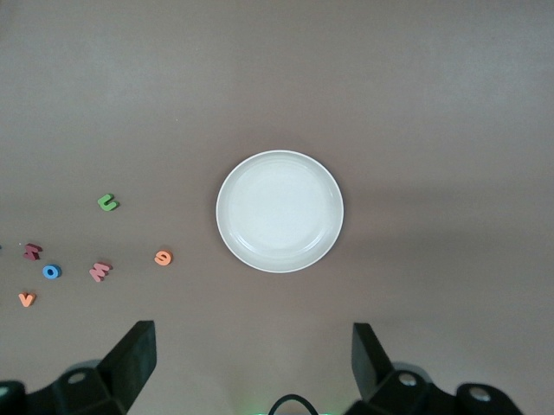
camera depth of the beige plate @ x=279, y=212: 0.54 m
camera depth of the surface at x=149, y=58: 0.49 m
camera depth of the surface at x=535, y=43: 0.49 m
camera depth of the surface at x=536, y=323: 0.60 m
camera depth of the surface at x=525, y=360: 0.62 m
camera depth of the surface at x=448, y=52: 0.49 m
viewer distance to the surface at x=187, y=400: 0.64 m
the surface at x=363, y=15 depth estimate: 0.47 m
